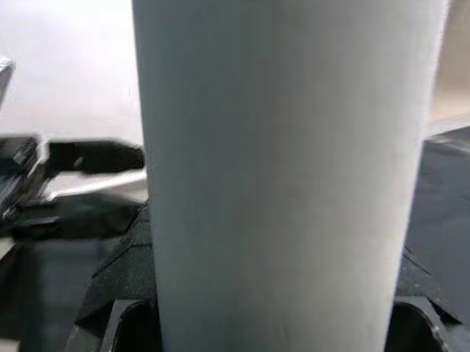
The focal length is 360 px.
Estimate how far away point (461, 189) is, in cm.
45.3
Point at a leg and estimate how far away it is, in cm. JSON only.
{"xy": [287, 149], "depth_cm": 4.7}
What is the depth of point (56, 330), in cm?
26.3
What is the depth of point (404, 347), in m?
0.063
